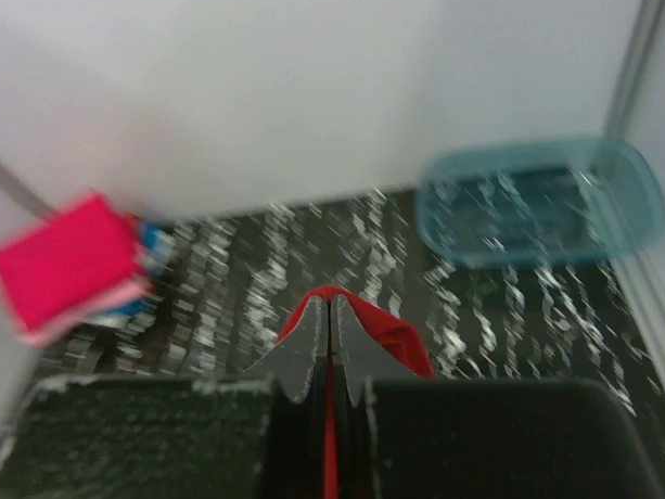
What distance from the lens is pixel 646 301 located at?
60.9 cm

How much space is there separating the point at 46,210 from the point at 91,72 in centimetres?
43.9

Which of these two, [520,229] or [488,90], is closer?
[488,90]

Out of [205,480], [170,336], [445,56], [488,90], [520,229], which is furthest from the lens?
[170,336]

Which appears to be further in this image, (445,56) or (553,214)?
(553,214)

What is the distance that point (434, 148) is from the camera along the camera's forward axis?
0.801 meters

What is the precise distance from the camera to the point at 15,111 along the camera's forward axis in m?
0.777

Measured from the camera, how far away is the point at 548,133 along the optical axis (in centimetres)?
75.8

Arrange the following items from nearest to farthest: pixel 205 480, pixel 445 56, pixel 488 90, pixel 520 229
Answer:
pixel 205 480, pixel 445 56, pixel 488 90, pixel 520 229

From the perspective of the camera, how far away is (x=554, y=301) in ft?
2.128

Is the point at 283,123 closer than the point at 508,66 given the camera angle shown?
No

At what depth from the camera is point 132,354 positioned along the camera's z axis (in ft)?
2.618

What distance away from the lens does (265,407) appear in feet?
0.140

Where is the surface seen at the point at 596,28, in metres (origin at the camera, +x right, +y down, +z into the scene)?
(0.379, -0.317, 0.602)

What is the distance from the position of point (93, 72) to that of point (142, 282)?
0.380 metres

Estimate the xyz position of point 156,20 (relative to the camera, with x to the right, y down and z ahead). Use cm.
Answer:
(-26.1, -34.1, 62.6)

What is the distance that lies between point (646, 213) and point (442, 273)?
0.315m

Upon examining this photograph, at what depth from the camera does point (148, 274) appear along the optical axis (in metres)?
0.849

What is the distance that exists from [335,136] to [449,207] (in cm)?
25.4

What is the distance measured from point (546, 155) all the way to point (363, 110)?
0.353m

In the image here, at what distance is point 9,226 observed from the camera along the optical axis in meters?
0.902

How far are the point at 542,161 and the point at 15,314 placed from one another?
99.9cm

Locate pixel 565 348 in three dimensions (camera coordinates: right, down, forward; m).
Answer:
(0.334, 0.142, 0.603)
